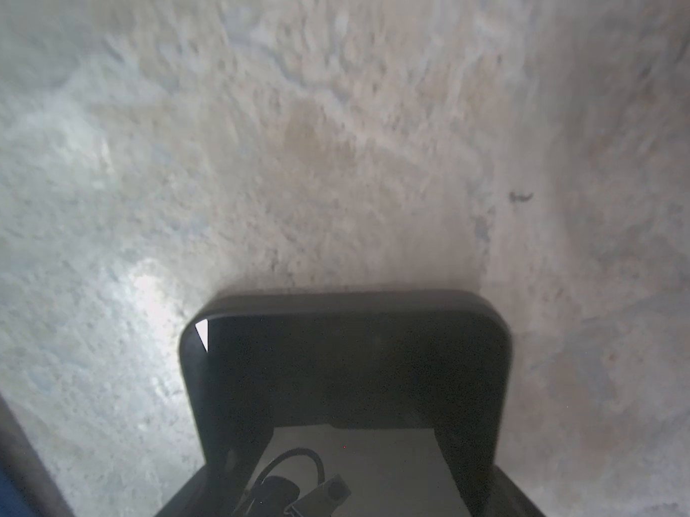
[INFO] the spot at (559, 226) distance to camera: 6.9 cm
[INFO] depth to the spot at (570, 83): 6.2 cm
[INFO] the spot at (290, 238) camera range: 7.0 cm
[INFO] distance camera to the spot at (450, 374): 7.1 cm
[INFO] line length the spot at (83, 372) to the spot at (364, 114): 8.4 cm
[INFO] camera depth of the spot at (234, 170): 6.6 cm
